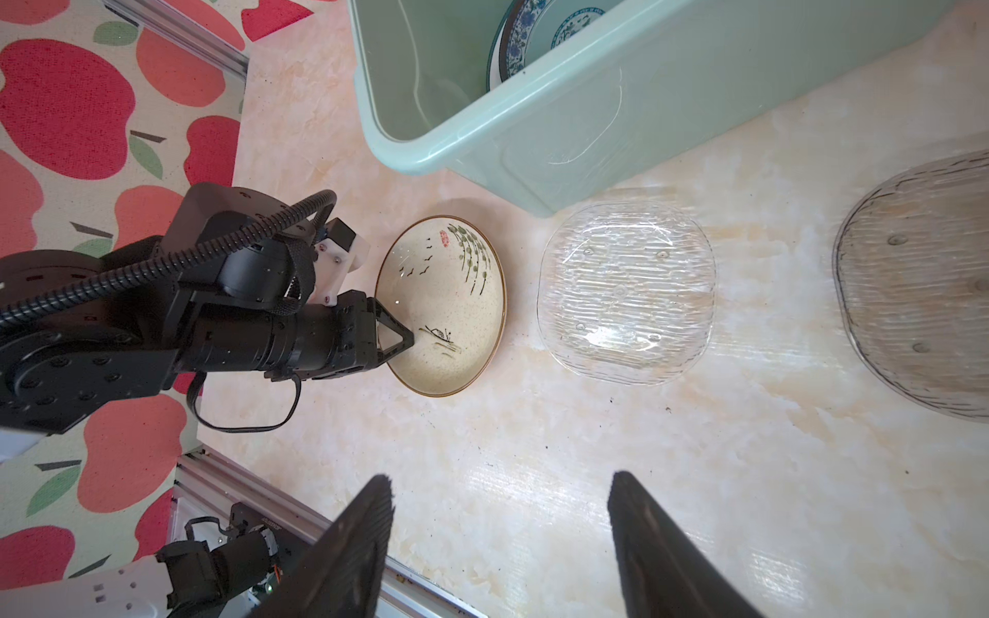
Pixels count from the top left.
In this shot, the vertical image direction of the plate seen at (441, 279) with respect to the mint-green plastic bin seen at (671, 69) is down.
If the plate seen at (441, 279) were picked up and set down at the mint-green plastic bin seen at (671, 69), it would have traveled across the image to the right.
In distance from the camera, the plate seen at (441, 279) compared with the mint-green plastic bin seen at (671, 69) is farther.
